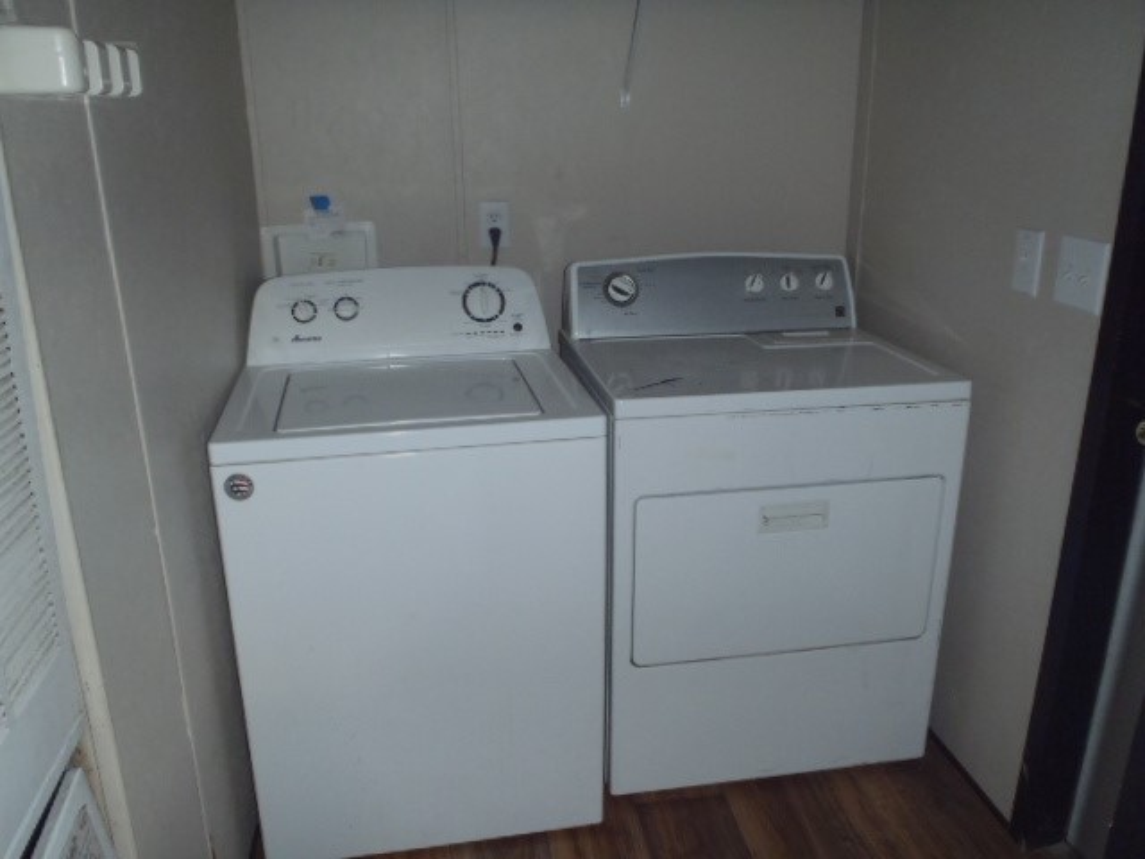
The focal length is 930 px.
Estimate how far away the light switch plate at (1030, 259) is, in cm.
178.5
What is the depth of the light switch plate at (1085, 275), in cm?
164.8
